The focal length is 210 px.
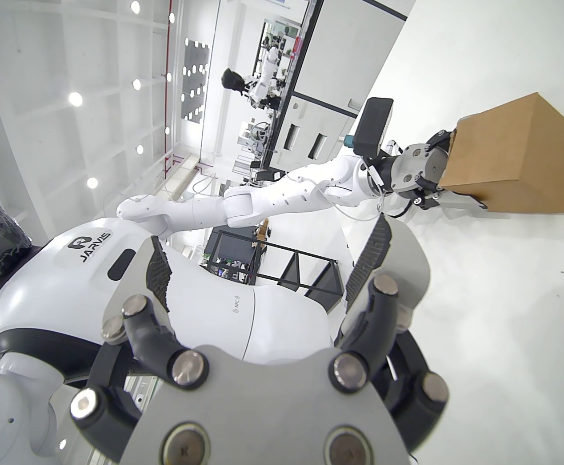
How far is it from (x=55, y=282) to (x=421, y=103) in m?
0.725

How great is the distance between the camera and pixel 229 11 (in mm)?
4583

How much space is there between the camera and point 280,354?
411mm

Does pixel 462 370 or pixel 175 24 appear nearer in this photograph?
pixel 462 370

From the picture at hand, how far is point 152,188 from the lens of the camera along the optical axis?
616.5cm

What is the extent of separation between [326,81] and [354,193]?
67.6 centimetres

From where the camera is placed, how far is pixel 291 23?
4.533 m

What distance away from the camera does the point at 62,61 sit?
3.276 m

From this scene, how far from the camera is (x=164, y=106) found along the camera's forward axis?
571.3cm

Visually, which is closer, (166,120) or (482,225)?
(482,225)

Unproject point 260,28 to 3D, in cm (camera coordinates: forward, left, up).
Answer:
(468.3, 52.0, 489.9)

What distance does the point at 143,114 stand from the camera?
5186mm

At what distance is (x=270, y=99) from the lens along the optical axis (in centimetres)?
196.2

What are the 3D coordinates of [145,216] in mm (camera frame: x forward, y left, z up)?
(527, 354, 41)

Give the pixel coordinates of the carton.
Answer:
(499, 144)

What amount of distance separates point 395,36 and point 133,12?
6462 mm

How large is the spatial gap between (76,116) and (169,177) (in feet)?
8.595
